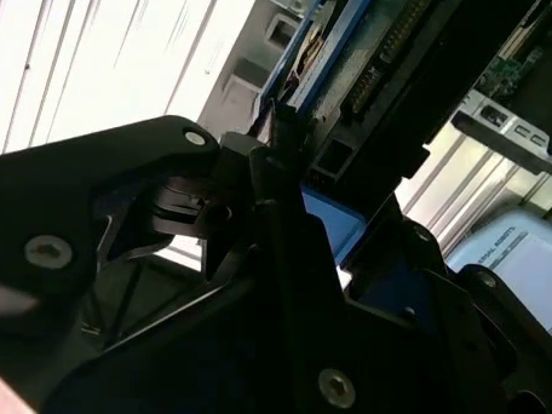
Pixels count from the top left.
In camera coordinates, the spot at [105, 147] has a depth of 93mm.
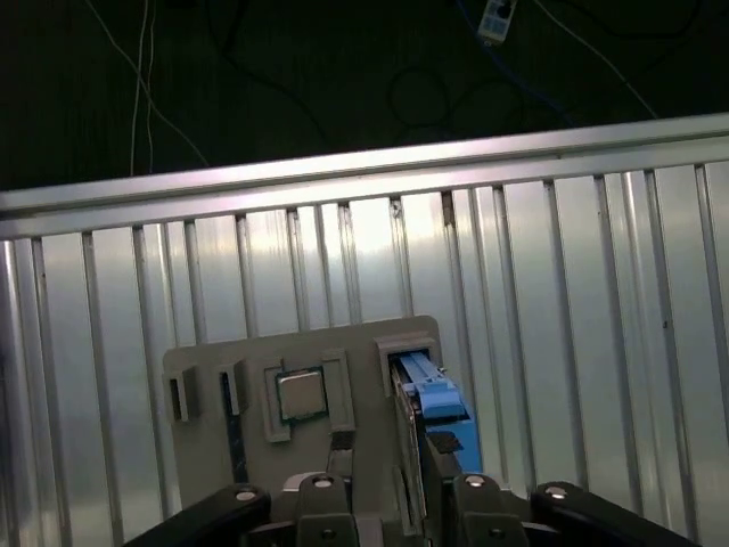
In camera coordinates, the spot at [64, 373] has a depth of 345mm.
